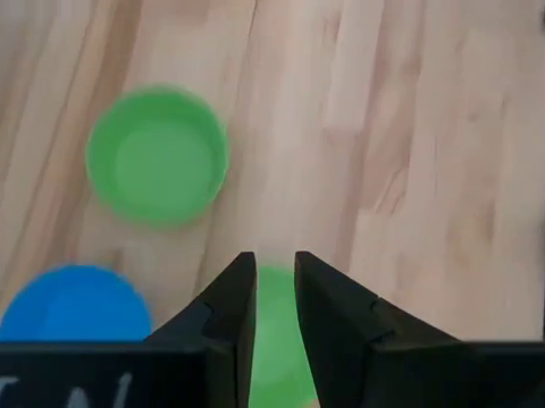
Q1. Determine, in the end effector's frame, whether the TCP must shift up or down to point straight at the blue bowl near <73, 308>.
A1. Shift down.

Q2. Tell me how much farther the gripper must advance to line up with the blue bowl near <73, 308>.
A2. I'd say 17.4 cm.

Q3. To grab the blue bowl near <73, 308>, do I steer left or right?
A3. Left for the blue bowl near <73, 308>.

